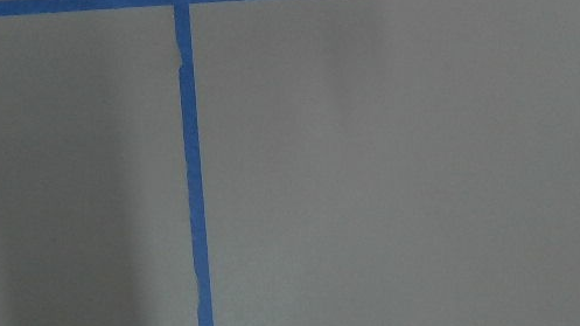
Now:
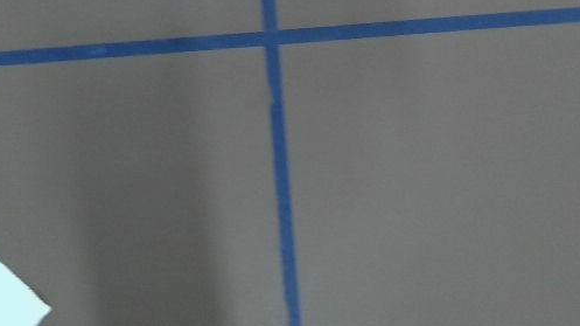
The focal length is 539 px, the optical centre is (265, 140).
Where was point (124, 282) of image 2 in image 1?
[20, 259]
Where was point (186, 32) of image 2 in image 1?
out of view
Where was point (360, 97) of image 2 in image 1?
[273, 63]
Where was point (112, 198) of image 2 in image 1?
[6, 168]
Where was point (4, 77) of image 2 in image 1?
out of view
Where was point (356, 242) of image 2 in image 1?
[268, 214]
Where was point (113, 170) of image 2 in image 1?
[7, 138]
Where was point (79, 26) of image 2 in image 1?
out of view
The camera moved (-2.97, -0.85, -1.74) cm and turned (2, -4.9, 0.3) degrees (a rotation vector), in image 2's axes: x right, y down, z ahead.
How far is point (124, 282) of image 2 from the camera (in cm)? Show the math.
In image 1: (20, 259)
Lens distortion: small
Without the rotation = (20, 259) rotated by (-2, 4.9, -0.3) degrees = (73, 276)
Shift in x = 73 - 124 = -51 px
Pixels from centre = 73 - 265 = -192 px
Depth = (focal length * move right - pixels from centre * move ahead) / shift = (539 * (-2.97) - (-192) * (-1.74)) / (-51) = (-1600.83 - 334.08) / (-51) = -1934.91 / (-51) = 37.9 cm
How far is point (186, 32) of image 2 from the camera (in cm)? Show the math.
In image 1: out of view, so can't triangulate
Depth by eye: about 37.7 cm
